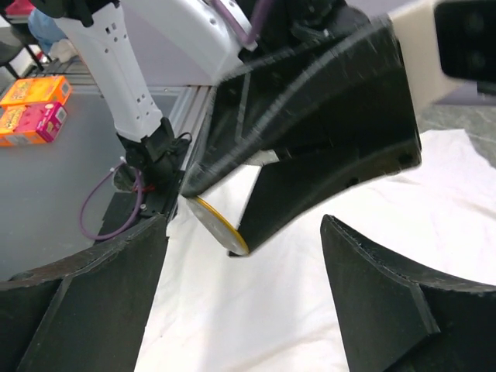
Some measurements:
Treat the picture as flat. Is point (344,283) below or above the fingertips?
below
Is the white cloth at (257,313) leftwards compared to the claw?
no
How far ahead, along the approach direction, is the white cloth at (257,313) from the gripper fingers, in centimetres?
6.0
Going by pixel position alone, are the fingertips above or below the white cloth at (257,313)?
above
